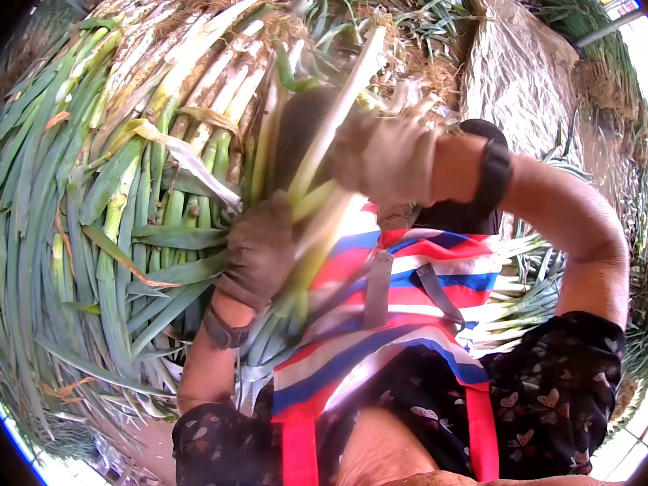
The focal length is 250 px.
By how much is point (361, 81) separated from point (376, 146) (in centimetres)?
17.1

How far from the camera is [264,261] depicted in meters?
0.26

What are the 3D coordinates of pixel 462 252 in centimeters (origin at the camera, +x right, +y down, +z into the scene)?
(21.3, 1.6, 34.0)

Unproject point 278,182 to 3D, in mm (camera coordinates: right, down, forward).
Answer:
(-78, -103, 411)

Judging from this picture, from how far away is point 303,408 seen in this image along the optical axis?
7.21 inches

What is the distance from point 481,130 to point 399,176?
26.1 cm

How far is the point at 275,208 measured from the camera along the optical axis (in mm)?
298

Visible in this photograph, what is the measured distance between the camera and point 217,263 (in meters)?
0.30

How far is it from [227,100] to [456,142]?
1.100 ft

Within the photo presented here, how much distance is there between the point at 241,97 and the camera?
13.32 inches

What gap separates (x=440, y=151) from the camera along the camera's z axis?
182 mm

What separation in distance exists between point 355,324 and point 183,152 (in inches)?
12.86

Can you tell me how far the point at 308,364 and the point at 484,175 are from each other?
253mm

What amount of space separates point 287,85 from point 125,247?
0.36 meters

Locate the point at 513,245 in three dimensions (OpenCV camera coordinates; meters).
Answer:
(0.766, 0.016, 0.793)

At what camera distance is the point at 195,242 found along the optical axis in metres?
0.31

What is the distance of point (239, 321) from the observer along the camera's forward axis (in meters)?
0.25

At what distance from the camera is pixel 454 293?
0.34m
